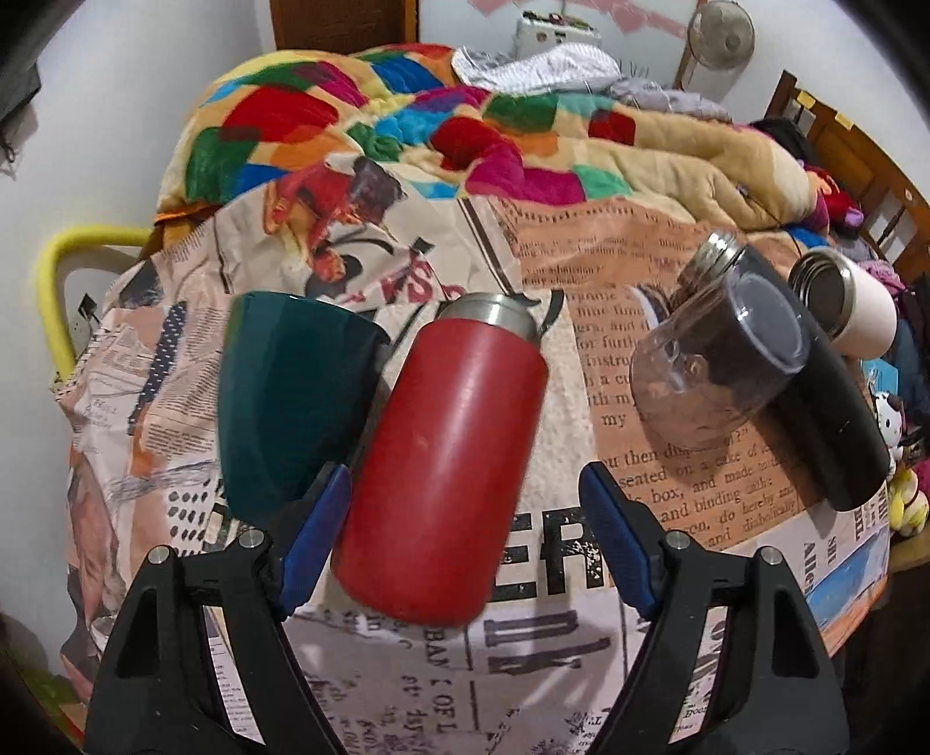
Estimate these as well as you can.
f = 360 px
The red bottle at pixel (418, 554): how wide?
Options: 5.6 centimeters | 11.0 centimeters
5.6 centimeters

